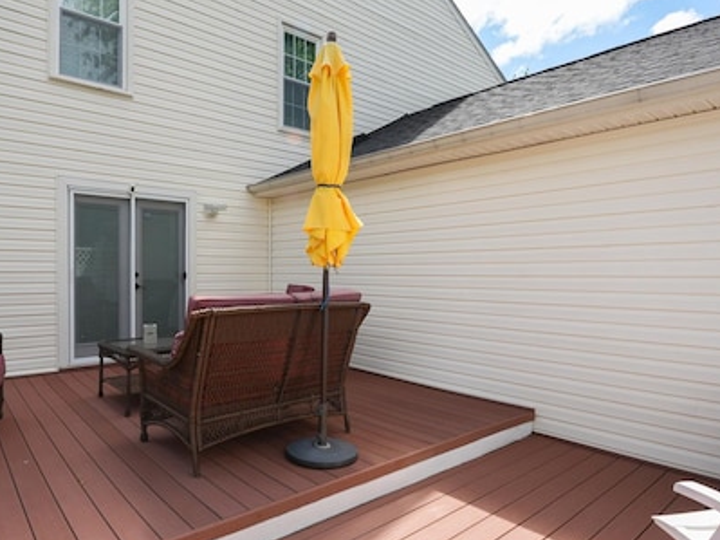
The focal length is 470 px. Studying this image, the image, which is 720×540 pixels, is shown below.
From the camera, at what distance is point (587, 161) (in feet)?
13.7

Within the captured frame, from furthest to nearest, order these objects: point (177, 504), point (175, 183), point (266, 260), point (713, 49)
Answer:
point (266, 260) > point (175, 183) > point (713, 49) > point (177, 504)

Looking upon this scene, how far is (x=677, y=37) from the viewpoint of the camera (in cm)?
561

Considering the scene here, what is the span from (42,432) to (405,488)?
259 cm

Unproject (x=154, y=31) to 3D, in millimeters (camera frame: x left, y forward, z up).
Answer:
(2581, 5628, 2974)

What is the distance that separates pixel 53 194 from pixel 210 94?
248 cm

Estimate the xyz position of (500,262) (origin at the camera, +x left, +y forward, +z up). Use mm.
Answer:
(-1256, 4673, 62)

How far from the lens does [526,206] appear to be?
14.8ft

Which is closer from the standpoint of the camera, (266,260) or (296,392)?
(296,392)

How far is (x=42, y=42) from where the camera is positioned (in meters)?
4.76

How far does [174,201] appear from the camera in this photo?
584cm

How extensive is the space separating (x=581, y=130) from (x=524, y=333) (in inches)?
68.3

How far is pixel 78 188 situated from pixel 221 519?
4336 mm

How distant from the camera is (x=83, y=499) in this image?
7.40ft

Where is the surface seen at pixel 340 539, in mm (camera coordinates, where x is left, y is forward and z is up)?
(117, 2444, -1398)

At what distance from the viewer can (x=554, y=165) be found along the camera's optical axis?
4.34 metres

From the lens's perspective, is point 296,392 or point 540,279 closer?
point 296,392

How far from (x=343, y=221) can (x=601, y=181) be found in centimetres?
231

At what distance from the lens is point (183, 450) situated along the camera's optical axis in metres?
2.97

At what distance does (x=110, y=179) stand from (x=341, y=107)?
366 cm

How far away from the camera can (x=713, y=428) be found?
3.64m

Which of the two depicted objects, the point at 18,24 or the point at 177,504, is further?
the point at 18,24

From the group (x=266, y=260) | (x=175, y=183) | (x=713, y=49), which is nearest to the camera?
(x=713, y=49)
